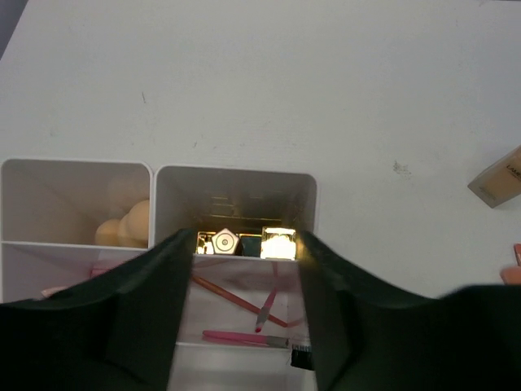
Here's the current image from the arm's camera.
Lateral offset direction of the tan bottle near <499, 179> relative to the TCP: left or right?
right

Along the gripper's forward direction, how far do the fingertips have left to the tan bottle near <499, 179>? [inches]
about 4.4 in

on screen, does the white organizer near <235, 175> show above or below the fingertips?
above

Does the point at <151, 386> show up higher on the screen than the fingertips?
no

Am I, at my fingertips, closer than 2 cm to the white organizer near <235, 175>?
no

